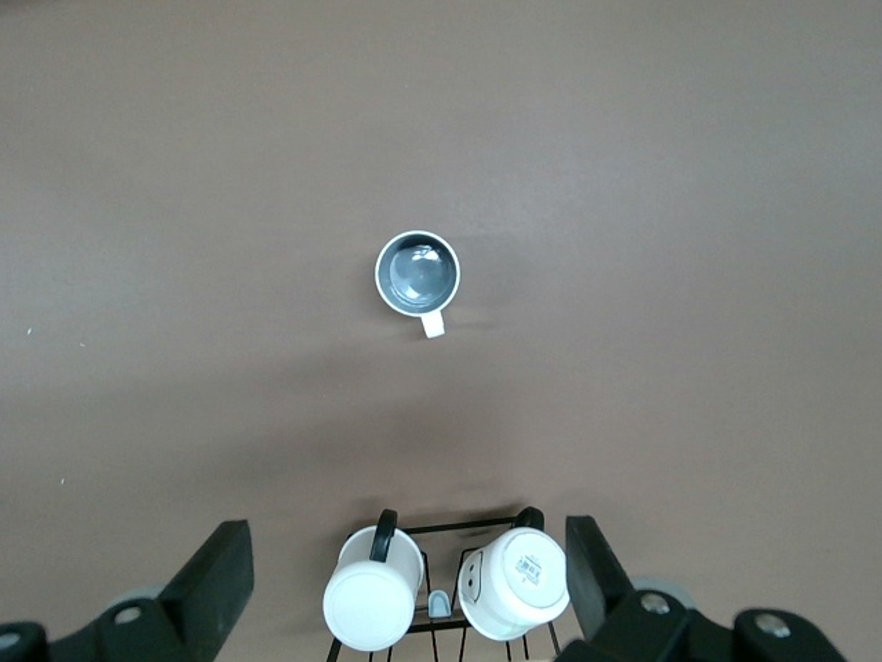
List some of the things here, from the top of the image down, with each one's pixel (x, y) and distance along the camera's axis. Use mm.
- white mug: [416, 272]; 577 mm
- white mug: [513, 585]; 494 mm
- white mug: [370, 597]; 499 mm

